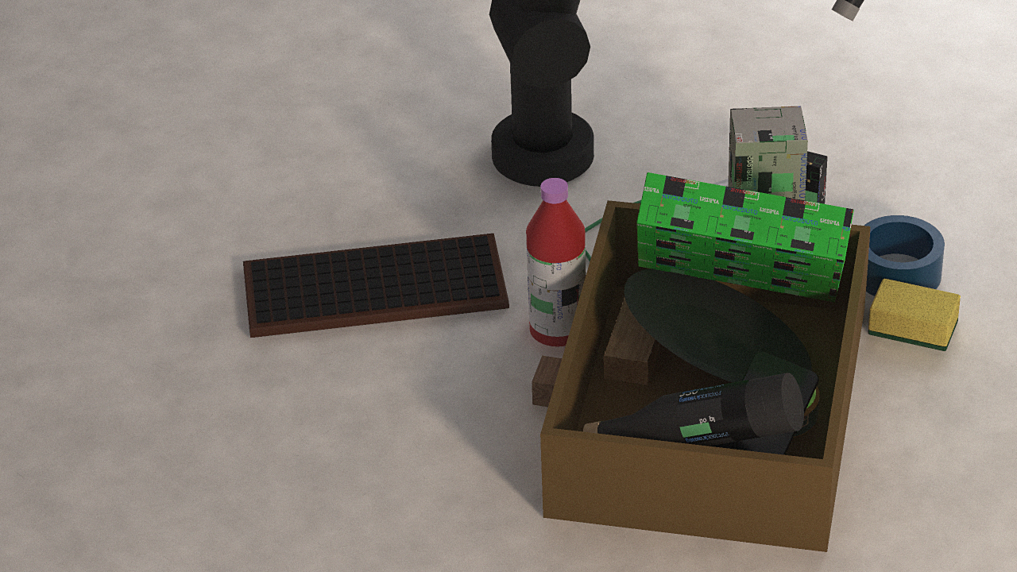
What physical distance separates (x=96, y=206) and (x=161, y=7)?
44.4 cm

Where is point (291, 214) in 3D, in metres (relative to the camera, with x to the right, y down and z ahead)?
(-0.265, -0.087, 3.135)

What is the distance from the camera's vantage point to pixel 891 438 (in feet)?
9.16

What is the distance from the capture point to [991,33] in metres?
3.39

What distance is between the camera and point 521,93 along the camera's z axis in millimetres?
3113

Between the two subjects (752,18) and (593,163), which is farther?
(752,18)

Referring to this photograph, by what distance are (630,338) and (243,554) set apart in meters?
0.51

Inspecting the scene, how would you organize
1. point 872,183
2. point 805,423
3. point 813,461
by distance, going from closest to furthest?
point 813,461 < point 805,423 < point 872,183

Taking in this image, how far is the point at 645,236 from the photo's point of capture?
2774 mm

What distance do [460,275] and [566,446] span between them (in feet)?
1.38

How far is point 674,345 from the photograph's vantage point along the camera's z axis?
277.0 centimetres

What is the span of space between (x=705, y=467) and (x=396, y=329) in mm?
492

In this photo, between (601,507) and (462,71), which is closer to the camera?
(601,507)

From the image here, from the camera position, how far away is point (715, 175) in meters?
3.17

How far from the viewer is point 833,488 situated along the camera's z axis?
8.667ft

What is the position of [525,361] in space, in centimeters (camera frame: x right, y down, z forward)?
(1.9, 8.5, 291.1)

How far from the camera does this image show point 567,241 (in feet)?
9.31

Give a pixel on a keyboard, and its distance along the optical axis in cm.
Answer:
(373,285), 299.7 cm

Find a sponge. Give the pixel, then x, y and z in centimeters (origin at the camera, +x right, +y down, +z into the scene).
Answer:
(914, 314), at (45.6, 3.3, 289.0)
